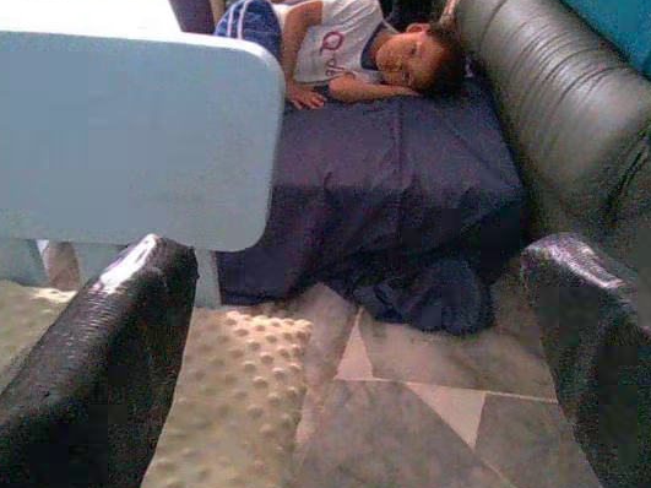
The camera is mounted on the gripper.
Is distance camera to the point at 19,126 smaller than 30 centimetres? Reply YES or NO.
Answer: NO
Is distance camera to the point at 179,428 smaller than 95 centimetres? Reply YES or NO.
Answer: YES
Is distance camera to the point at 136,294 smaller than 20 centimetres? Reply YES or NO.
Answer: YES
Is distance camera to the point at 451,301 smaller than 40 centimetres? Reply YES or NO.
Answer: NO
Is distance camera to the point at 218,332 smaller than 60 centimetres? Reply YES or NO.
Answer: YES
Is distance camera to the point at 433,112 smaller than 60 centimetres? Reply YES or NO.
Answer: NO
